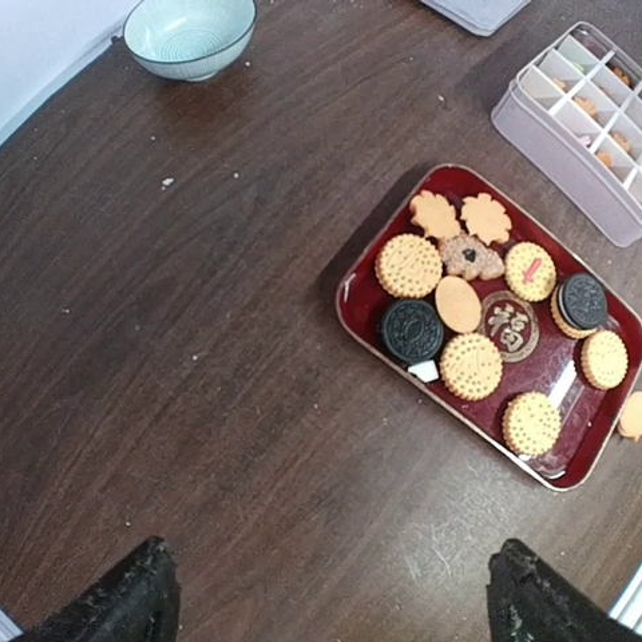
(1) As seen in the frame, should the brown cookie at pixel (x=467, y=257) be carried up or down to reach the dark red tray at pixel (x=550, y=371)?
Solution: down
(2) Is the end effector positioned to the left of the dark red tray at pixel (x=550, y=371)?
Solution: Yep.
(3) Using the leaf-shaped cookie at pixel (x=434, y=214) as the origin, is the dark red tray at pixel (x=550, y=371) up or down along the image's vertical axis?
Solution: down
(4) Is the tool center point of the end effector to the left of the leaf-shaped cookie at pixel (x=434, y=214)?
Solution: Yep.
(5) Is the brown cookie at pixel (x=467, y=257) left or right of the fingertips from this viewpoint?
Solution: right
